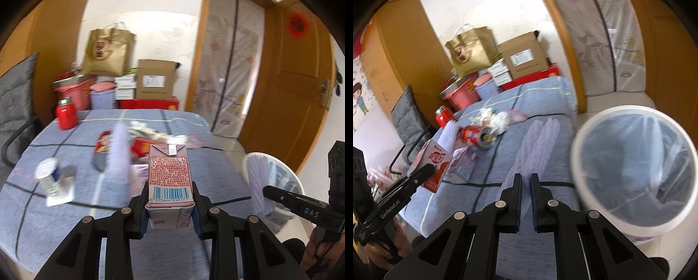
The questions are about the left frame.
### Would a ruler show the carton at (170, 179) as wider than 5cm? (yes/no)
No.

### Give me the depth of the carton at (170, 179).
It's roughly 10.0cm from the lens.

